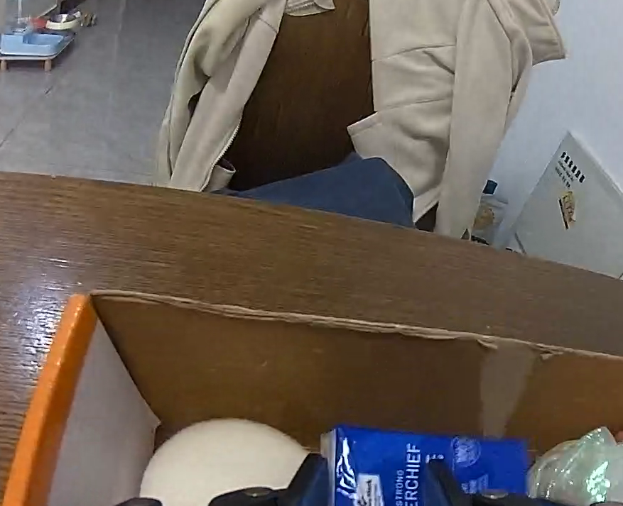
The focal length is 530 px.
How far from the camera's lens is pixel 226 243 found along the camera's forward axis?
28.7cm

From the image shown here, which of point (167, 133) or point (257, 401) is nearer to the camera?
point (257, 401)

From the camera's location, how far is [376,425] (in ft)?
0.628

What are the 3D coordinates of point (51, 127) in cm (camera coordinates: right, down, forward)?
(-96.5, -49.3, 176.7)

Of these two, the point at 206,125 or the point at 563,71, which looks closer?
the point at 206,125

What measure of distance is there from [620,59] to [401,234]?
3.449ft

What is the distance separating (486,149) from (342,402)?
68.9 centimetres

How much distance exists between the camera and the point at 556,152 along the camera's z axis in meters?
1.225

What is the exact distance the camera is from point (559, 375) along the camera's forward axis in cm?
18.3

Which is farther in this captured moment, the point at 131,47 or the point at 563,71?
the point at 131,47

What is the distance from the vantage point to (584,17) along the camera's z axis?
1.184 metres

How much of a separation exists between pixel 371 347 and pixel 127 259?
0.148 meters

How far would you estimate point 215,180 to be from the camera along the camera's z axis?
80.1 cm

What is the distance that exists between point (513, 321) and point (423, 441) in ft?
0.544

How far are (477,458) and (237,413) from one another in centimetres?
8.5

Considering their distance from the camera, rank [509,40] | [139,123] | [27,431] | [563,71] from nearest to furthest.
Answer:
[27,431]
[509,40]
[563,71]
[139,123]

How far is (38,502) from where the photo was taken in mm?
98

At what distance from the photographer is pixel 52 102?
1.913 meters

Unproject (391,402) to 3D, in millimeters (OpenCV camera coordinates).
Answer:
(28, 54, 185)

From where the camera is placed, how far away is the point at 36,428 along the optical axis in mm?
107

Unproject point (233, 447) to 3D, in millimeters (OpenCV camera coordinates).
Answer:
(-26, 60, 158)

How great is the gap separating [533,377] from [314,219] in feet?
0.573

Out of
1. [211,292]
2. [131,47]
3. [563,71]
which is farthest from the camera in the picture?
[131,47]
